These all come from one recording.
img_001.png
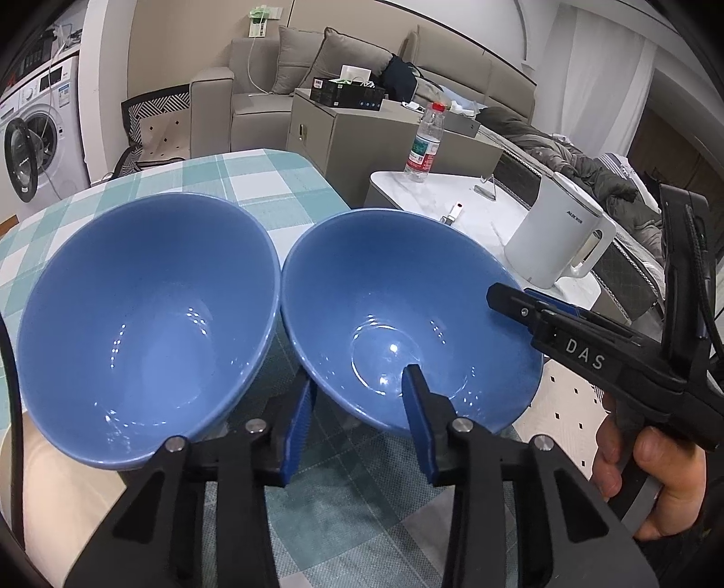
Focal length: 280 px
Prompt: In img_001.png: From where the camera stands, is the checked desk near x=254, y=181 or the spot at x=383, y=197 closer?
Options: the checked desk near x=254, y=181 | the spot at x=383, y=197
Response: the checked desk near x=254, y=181

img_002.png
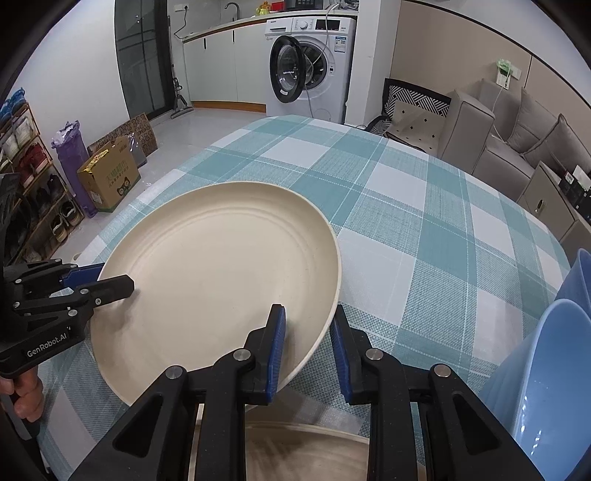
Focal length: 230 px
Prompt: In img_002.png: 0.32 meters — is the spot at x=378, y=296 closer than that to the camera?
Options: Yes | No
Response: Yes

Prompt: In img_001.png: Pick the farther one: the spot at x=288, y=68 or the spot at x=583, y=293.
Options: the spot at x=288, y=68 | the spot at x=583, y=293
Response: the spot at x=288, y=68

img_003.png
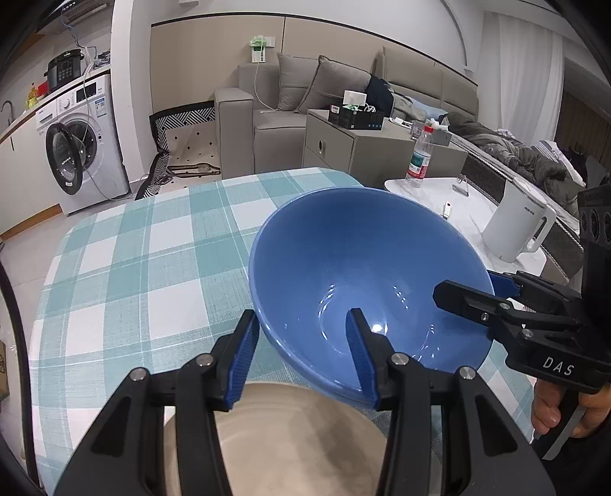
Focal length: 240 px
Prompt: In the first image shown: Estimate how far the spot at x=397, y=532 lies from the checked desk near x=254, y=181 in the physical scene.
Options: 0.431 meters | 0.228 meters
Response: 0.431 meters

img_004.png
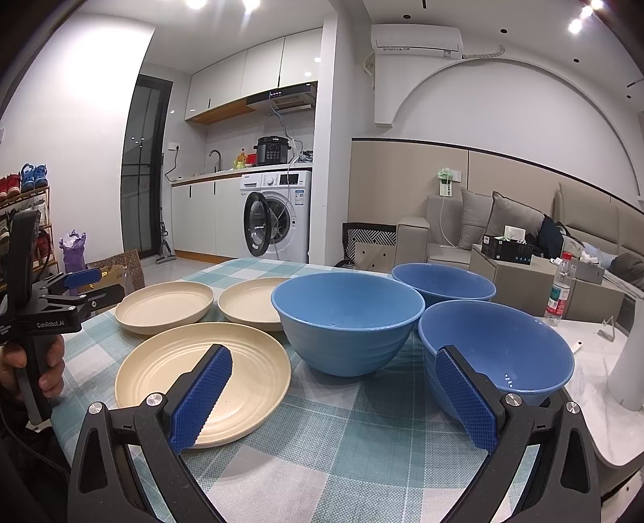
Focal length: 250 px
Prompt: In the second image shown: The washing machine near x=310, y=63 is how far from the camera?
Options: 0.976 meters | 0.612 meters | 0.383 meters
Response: 0.976 meters

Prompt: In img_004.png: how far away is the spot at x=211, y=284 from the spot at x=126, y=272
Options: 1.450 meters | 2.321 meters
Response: 1.450 meters

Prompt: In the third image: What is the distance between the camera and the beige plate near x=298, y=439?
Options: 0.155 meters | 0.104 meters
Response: 0.155 meters

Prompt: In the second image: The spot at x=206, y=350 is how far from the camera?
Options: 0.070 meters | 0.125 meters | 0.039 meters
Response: 0.125 meters

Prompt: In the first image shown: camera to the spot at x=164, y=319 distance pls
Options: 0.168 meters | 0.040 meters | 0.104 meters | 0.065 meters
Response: 0.168 meters

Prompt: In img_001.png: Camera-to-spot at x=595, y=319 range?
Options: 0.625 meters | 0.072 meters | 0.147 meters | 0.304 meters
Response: 0.147 meters

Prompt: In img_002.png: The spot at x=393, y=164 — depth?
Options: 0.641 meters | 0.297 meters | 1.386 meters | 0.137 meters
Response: 0.297 meters

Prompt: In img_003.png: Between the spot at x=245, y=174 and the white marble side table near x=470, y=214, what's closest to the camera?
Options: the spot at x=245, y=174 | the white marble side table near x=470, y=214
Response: the white marble side table near x=470, y=214

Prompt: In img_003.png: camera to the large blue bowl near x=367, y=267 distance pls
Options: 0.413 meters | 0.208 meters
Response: 0.208 meters

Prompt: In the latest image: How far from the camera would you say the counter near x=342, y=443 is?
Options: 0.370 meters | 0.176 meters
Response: 0.176 meters

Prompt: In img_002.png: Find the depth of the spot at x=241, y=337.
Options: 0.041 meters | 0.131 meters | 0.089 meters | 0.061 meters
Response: 0.131 meters

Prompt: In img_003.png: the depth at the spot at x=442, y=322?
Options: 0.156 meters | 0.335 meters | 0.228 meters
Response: 0.156 meters

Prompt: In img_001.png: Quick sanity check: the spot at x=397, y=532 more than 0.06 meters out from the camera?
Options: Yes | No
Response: Yes

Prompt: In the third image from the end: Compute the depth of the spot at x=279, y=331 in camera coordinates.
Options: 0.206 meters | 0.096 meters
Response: 0.096 meters

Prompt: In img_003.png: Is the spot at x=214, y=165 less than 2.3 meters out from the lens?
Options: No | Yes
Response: Yes

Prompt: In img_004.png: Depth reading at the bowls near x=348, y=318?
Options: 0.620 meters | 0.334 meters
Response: 0.334 meters

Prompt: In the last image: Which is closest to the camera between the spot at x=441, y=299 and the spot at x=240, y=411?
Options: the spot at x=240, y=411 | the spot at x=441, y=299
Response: the spot at x=240, y=411

